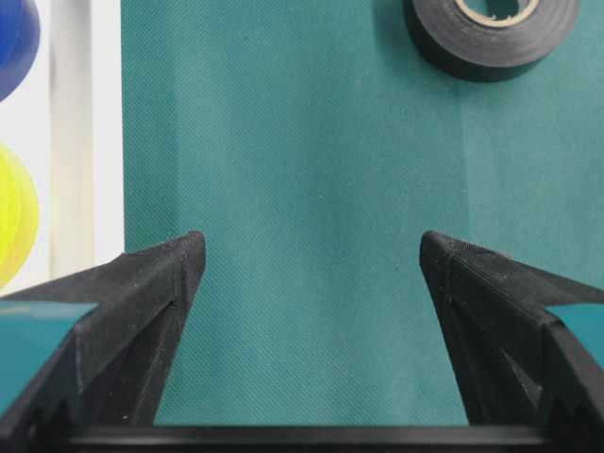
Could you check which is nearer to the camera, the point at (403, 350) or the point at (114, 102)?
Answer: point at (114, 102)
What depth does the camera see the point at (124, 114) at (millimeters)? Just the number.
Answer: 253
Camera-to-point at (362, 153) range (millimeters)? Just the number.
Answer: 253
